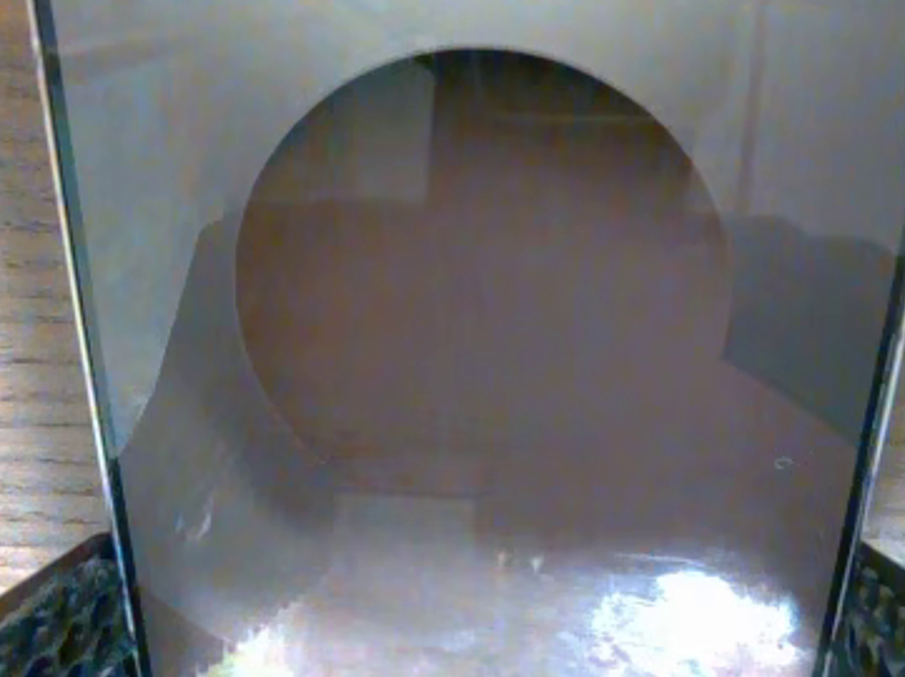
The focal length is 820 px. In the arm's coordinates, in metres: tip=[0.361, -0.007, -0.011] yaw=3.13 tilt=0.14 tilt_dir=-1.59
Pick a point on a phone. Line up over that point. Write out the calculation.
Phone: at (497, 99)
Where the gripper would land: (492, 585)
Error right in the picture ≈ 0.000 m
Error up in the picture ≈ 0.056 m
Picture right, in the arm's axes = (cos(yaw), sin(yaw)) = (cos(3.13), sin(3.13)) = (-1.000, 0.012)
Picture up, in the arm's axes = (-sin(yaw), cos(yaw)) = (-0.012, -1.000)
Move = error right × picture right + error up × picture up = 0.000 × (-1.000, 0.012) + 0.056 × (-0.012, -1.000) = (-0.001, -0.056) m
New position = tip + move = (0.361, -0.007) + (-0.001, -0.056) = (0.360, -0.063) m
Length of the move = √((-0.001)² + (-0.056)²) = 0.056 m
Lined up already (within 0.02 m)? 0.056 ≥ 0.02, so no
